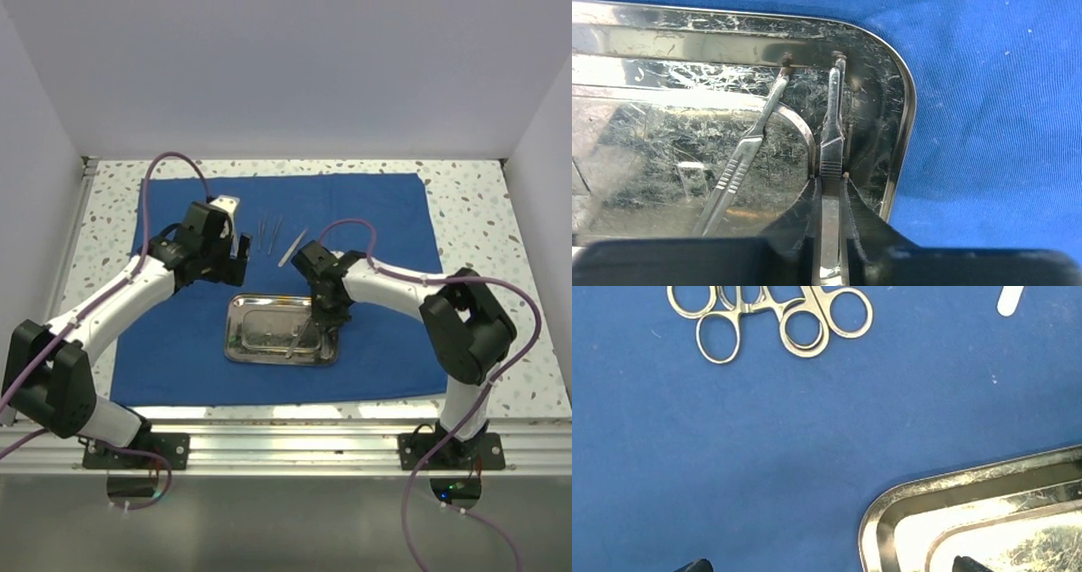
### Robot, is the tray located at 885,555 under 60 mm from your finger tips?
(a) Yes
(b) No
(b) No

